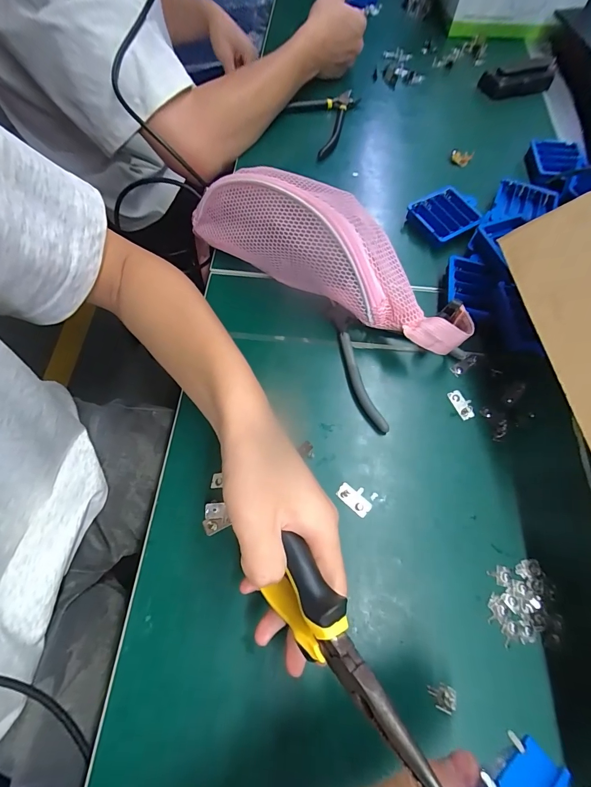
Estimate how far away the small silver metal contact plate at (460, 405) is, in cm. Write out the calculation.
Edge pixels: (453, 391), (471, 418)
Actual span: about 3.1 cm
Span in pixels = sqrt((471 - 453)^2 + (418 - 391)^2) = 32 px
Focal length: about 350 px
Distance = focal length * actual span / span in pixels = 350 * 3.1 / 32 = 33.9 cm
